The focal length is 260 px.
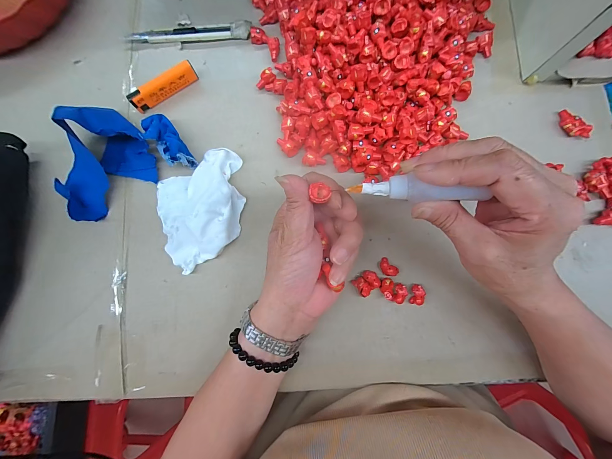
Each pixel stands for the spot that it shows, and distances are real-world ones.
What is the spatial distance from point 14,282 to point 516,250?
1.566 feet

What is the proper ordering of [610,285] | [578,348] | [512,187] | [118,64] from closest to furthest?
[512,187] < [578,348] < [610,285] < [118,64]

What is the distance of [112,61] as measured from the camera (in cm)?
33.0

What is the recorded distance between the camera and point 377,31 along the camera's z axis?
28.2 centimetres

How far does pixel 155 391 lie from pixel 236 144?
0.285 meters

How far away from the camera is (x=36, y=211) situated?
12.03 inches

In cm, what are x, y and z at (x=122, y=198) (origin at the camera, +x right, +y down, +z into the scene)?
(-21.1, -3.5, 30.0)

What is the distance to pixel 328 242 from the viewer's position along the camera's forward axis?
0.732 feet

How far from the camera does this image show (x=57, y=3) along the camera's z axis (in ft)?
1.050

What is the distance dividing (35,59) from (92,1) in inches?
4.20

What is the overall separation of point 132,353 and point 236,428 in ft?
0.462

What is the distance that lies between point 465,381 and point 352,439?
14.4 centimetres

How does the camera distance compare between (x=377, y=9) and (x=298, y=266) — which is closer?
(x=298, y=266)

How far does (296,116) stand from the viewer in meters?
0.290

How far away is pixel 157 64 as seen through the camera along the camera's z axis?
1.068 ft

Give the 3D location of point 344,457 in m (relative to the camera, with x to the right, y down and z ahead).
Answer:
(0.030, 0.179, 0.204)

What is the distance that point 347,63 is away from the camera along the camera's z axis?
293mm

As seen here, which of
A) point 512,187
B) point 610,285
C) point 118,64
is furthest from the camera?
point 118,64

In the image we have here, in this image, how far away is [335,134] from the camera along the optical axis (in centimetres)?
28.0

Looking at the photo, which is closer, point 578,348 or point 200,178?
point 578,348

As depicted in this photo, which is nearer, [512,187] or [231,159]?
[512,187]

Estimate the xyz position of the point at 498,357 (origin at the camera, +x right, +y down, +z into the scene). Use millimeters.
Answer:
(199, 132, 270)

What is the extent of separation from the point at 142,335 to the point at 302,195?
0.781 feet
